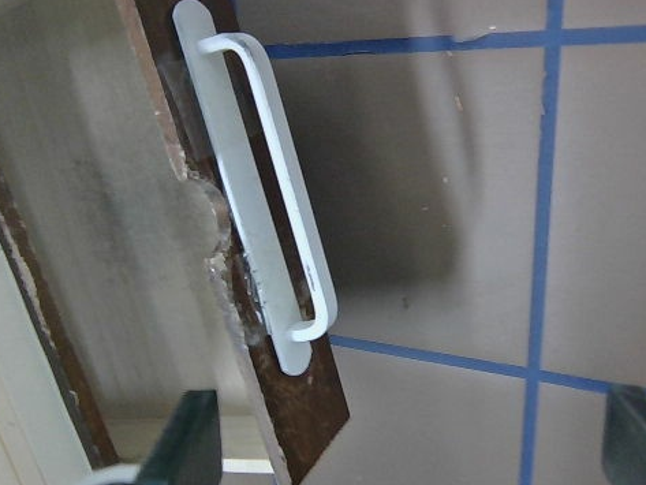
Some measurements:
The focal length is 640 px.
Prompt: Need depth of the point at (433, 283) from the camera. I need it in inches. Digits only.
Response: 18.7

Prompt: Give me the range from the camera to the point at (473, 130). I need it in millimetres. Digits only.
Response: 422

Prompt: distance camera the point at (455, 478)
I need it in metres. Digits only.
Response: 0.526

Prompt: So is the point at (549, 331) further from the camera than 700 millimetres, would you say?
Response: no

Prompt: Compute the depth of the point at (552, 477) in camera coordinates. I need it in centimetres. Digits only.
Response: 48.0

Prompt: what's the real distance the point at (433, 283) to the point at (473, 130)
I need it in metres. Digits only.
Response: 0.119

